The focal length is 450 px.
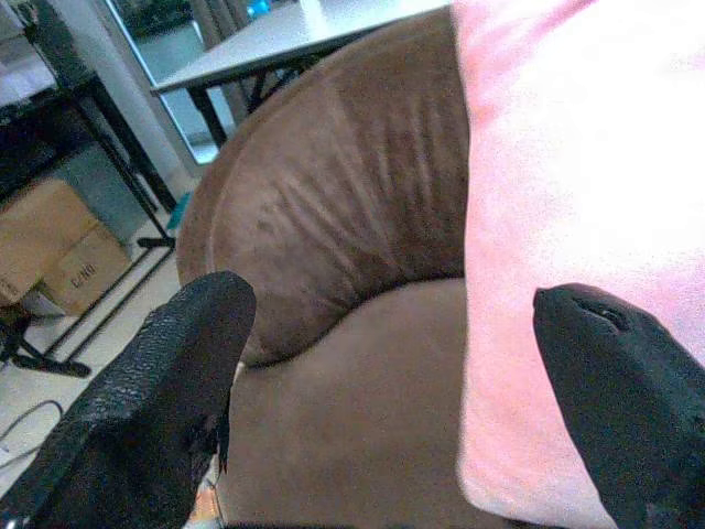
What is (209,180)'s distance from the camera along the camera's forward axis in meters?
0.627

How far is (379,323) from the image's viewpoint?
0.675 meters

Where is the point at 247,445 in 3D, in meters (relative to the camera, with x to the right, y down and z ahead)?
(-0.141, 0.233, 0.578)

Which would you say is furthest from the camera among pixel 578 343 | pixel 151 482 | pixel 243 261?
pixel 243 261

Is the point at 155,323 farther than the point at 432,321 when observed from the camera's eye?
No

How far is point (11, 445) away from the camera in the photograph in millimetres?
1246

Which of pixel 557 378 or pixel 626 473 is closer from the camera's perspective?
pixel 626 473

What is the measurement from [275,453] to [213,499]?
4.71 inches

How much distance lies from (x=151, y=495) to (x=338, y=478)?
0.470 meters

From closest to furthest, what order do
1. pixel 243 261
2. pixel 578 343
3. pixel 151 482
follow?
pixel 151 482 < pixel 578 343 < pixel 243 261

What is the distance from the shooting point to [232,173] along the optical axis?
61.4 centimetres

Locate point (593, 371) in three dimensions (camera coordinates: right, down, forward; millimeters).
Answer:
(42, 19, 79)

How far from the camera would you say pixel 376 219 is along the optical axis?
2.185 feet

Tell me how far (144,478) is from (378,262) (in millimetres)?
640

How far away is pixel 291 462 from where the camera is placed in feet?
1.726

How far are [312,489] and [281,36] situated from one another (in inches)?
32.27

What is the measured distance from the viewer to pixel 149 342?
68 mm

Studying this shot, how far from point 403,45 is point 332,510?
58.7cm

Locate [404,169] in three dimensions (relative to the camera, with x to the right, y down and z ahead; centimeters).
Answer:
(6.8, -13.6, 63.5)

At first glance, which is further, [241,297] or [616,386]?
[241,297]

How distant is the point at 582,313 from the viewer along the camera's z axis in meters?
0.082

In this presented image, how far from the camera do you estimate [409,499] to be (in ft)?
1.463
